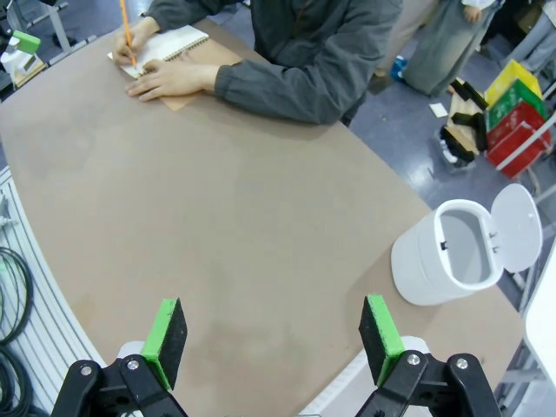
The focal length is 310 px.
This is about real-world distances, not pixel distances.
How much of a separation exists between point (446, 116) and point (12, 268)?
7.952 feet

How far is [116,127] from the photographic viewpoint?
53.6cm

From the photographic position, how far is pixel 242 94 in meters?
0.54

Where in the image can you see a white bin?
(451, 252)

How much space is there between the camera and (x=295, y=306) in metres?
0.46

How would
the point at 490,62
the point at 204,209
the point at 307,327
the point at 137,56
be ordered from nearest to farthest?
1. the point at 307,327
2. the point at 204,209
3. the point at 137,56
4. the point at 490,62

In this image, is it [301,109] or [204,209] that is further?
[301,109]

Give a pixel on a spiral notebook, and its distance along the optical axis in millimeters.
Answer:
(169, 41), 639 millimeters

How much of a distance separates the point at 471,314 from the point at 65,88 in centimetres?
96.4

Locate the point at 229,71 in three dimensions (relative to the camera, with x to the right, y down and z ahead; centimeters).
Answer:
(-8.9, -26.6, 53.6)

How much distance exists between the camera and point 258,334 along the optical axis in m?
0.43

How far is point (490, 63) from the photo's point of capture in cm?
251.1

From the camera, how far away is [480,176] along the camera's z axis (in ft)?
5.82

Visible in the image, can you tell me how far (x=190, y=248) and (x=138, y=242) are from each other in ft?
0.28

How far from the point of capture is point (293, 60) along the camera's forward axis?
697 mm

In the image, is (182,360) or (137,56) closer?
(182,360)

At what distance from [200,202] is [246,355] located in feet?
0.81

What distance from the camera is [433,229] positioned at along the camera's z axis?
0.39m

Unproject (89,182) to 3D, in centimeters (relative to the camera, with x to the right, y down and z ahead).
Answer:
(-33.1, -6.1, 48.6)
